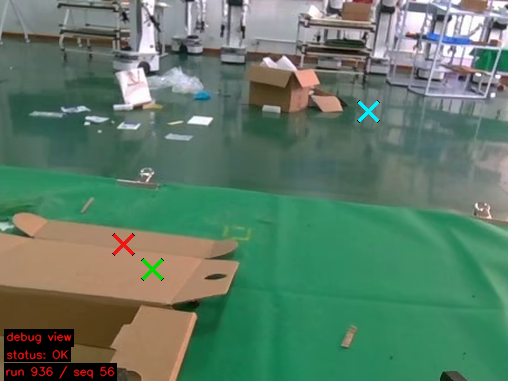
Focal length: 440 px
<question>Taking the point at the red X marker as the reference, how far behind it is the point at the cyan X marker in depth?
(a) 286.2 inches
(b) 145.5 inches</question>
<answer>b</answer>
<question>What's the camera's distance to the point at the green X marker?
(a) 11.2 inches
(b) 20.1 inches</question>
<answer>b</answer>
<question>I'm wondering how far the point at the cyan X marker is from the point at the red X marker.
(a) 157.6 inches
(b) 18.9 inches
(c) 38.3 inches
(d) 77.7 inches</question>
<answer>a</answer>
